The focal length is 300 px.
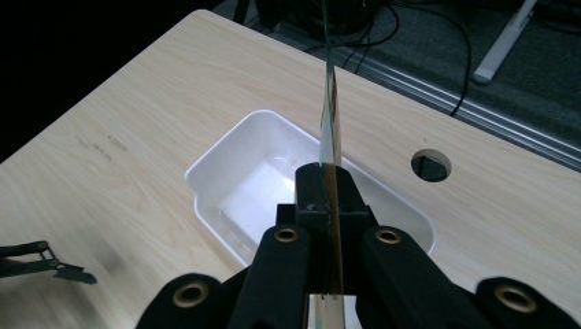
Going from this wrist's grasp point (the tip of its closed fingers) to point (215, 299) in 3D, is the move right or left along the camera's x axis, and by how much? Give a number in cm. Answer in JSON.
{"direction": "left", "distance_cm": 2.2}

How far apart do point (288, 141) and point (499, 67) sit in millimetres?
1276

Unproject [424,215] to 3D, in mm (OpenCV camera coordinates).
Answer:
(117, 45, 260)

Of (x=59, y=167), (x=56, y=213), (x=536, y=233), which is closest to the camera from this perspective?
(x=536, y=233)

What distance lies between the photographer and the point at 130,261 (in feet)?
1.232

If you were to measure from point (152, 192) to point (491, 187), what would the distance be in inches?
17.36

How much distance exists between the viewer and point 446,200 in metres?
0.358

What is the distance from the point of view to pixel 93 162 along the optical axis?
0.458 meters

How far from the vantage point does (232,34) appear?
55.8 cm

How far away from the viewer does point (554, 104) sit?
43.88 inches

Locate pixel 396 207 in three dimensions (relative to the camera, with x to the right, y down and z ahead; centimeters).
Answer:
(10.1, 4.1, 28.3)

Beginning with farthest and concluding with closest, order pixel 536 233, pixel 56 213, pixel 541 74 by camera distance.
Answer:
pixel 541 74 → pixel 56 213 → pixel 536 233

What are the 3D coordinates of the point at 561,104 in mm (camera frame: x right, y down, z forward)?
(1018, -223, 1111)

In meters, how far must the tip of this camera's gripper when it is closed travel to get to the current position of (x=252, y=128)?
0.259

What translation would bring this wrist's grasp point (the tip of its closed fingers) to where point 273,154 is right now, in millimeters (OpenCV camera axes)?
(-32, -20, 296)

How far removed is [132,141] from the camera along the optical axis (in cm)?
46.7

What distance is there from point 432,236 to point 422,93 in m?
1.120

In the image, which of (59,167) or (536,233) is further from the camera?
(59,167)

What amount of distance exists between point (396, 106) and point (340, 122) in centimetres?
8.5

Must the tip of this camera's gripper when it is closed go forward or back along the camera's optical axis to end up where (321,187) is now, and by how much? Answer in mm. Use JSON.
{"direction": "back", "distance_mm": 19}

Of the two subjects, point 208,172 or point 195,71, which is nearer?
point 208,172

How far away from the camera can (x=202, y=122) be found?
467mm

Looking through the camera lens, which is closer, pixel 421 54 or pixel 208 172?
pixel 208 172

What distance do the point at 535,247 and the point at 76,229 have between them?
0.568 metres

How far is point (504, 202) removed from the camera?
0.348 m

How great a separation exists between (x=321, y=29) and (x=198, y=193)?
1318 millimetres

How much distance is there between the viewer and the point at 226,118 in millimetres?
464
